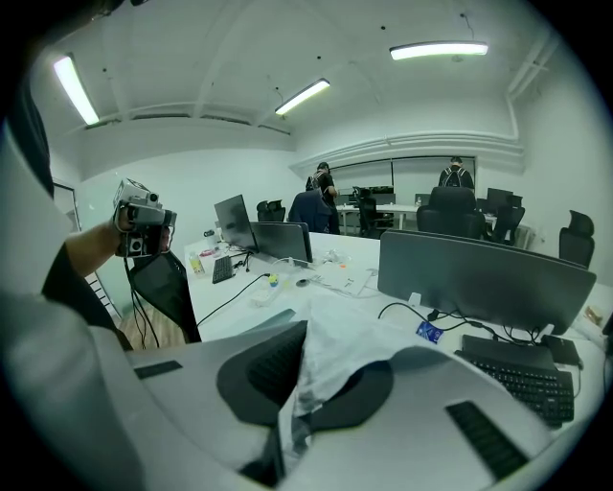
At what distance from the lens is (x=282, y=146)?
369.1 cm

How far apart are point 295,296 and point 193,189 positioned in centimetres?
309.3

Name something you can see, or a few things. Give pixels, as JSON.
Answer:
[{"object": "dark monitor", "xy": [485, 274]}]

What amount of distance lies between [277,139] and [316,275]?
445.6 cm

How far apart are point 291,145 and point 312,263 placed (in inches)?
179.56

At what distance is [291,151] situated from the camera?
12.930ft

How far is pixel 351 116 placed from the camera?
2.571 m

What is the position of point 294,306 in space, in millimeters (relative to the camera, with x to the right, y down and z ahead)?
(-50, 190, 455)

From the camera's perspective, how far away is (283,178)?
384.0cm

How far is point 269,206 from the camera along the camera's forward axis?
2226 mm

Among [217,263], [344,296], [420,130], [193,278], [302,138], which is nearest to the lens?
[344,296]

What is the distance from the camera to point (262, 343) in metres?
0.068

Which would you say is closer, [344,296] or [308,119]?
[344,296]

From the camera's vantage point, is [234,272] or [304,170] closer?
[234,272]

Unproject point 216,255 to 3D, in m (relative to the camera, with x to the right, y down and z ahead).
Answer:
(-0.874, 0.067, 1.227)

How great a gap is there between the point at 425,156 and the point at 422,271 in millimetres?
3483

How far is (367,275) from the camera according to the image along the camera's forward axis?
2.128 feet

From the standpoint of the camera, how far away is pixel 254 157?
3.145 meters
